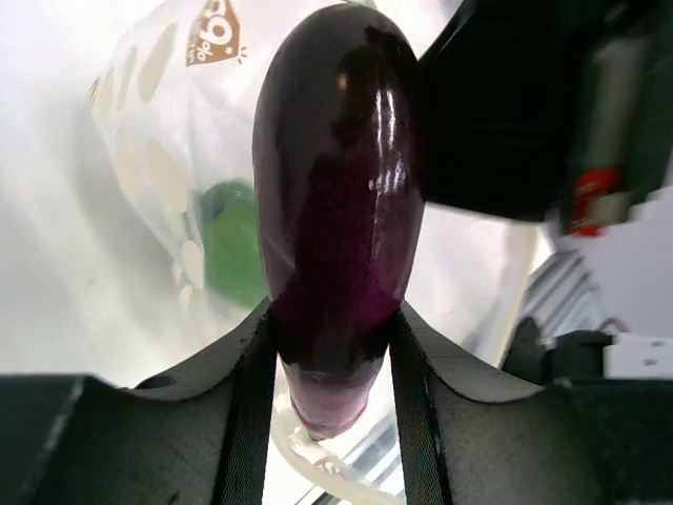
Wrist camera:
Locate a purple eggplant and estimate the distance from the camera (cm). (337,209), 9.1 cm
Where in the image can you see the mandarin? I can't spot any mandarin.
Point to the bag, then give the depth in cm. (232,241), 30.9 cm
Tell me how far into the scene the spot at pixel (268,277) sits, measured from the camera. 11.4 cm.
